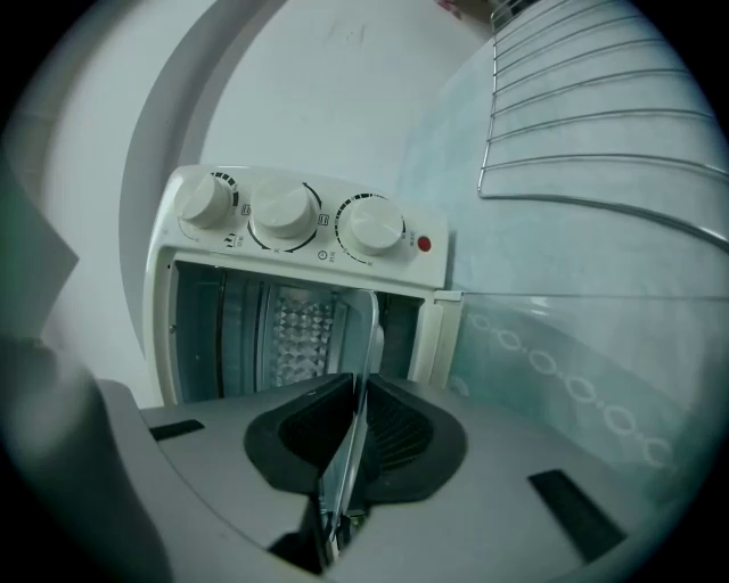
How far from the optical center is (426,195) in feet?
0.74

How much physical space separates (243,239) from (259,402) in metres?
0.10

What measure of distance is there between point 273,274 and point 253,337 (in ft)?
0.80

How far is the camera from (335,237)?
11.3 cm

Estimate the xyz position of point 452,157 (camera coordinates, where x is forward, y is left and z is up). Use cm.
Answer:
(17.1, -11.1, 16.5)

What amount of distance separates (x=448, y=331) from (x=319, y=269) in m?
0.10

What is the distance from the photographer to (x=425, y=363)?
133mm

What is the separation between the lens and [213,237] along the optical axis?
93mm

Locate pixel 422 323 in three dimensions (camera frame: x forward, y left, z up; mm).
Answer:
(140, -49, -29)

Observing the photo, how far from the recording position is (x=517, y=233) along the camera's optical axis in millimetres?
95

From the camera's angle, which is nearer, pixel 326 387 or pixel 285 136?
pixel 326 387

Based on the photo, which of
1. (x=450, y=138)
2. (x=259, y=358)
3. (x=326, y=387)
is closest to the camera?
(x=326, y=387)

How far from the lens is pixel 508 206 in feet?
0.33

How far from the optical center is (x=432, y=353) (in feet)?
0.43

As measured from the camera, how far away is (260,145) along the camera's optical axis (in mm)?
345

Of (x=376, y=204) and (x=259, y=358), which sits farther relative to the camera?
(x=259, y=358)

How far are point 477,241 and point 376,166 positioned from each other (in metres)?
0.38
